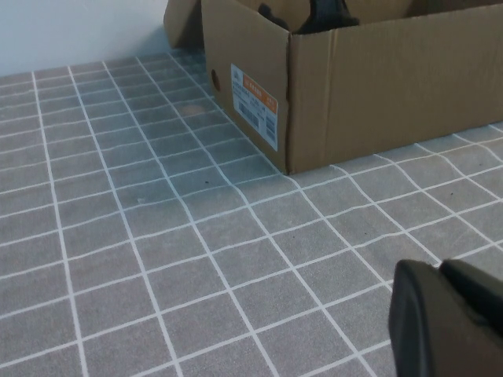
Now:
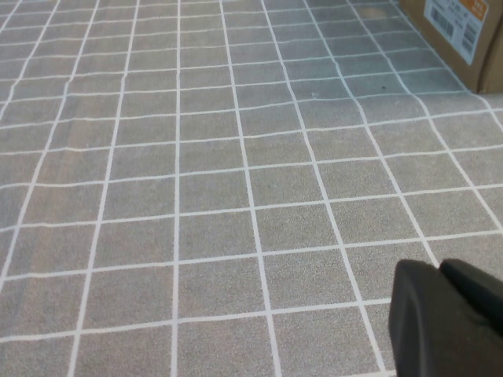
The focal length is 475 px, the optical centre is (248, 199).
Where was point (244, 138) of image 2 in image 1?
[69, 261]
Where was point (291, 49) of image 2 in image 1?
[115, 156]
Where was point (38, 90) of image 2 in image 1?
out of view
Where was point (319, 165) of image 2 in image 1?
[149, 275]
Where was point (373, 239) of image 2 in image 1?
[206, 345]
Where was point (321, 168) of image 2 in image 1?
[151, 278]
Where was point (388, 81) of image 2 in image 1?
[210, 175]
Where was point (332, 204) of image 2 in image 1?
[164, 316]
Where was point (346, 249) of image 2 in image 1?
[181, 363]
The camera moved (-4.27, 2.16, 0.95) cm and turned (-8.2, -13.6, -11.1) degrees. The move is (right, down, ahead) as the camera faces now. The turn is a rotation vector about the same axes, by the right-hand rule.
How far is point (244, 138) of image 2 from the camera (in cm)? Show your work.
Match in image 1: (69, 261)
Lens distortion: small
Without the rotation = (69, 261) rotated by (8.2, 13.6, 11.1) degrees = (188, 168)
Shift in x = 188 - 244 = -56 px
Pixels from centre = 188 - 248 = -60 px
Depth = (focal length · move right - pixels from centre · move ahead) / shift = (475 · (-4.27) - (-60) · 0.95) / (-56) = (-2028.25 - (-57)) / (-56) = -1971.25 / (-56) = 35.2 cm
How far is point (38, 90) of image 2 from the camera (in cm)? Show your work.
Match in image 1: out of view, so can't triangulate
Estimated depth ≈ 41.8 cm
